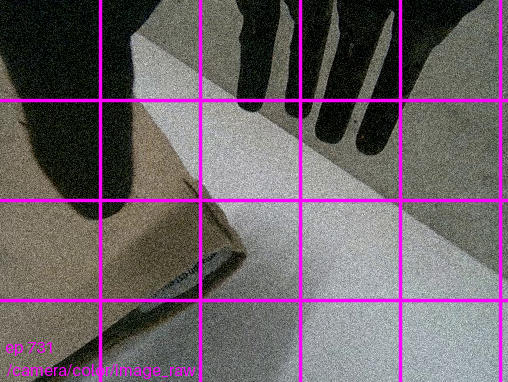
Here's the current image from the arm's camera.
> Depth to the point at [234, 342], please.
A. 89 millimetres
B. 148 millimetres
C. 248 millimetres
C
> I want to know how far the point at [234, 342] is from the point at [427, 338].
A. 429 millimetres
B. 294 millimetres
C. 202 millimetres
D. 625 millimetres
C
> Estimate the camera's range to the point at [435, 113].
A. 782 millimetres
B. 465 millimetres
B
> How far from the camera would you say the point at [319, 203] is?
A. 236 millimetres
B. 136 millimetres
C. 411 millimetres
C
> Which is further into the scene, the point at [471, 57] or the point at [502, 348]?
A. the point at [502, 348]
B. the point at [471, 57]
B
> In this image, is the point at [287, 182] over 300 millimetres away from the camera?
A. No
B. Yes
B
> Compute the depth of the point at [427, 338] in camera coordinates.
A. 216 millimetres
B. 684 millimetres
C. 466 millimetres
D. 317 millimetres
D
